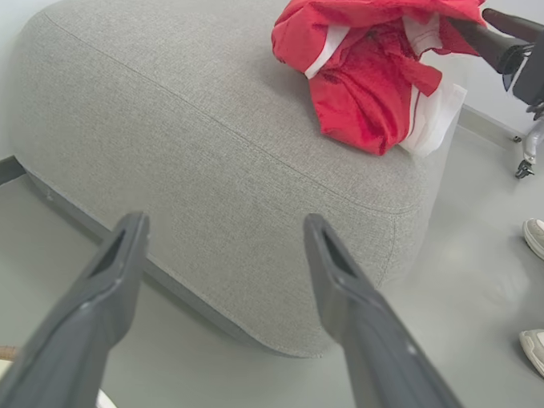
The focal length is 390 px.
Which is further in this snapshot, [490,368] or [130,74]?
[490,368]

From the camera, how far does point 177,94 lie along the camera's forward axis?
0.407 meters

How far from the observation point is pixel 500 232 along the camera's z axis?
1120 mm

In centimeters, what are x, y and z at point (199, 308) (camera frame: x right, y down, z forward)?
(-10.1, 14.6, 53.4)

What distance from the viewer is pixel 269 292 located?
43.6cm

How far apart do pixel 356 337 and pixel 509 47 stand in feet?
1.103

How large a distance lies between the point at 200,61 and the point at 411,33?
0.217m

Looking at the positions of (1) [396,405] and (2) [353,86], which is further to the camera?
(2) [353,86]

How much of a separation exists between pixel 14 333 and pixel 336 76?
0.501m

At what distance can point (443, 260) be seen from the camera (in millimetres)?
931

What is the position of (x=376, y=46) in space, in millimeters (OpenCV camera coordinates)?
(101, -153, 394)

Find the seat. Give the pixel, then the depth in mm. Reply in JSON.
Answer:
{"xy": [171, 88], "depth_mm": 409}

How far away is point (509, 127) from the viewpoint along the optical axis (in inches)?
62.81

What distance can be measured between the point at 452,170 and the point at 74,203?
1.156m

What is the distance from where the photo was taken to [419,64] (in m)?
0.386

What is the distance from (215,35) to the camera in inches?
18.81

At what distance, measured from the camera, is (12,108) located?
1.563 feet

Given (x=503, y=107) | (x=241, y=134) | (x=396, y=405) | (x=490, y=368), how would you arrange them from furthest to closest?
(x=503, y=107)
(x=490, y=368)
(x=241, y=134)
(x=396, y=405)
